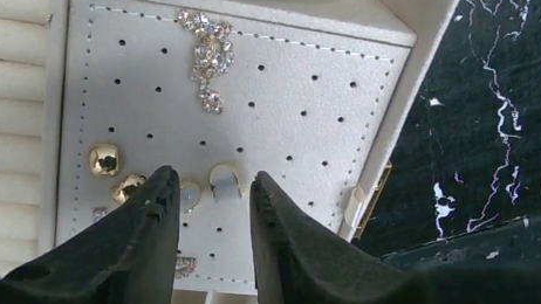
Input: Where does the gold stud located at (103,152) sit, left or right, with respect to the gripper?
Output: Left.
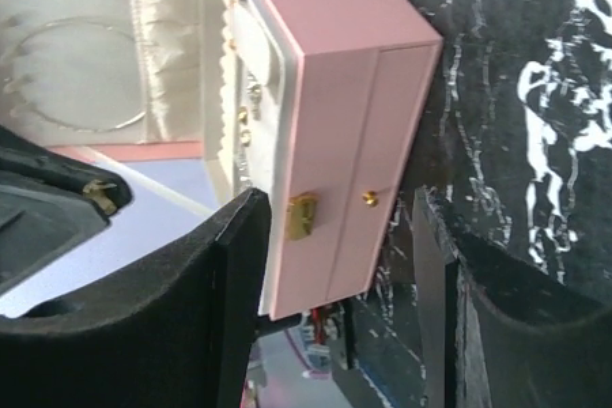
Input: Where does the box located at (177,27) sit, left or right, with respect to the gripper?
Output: Left.
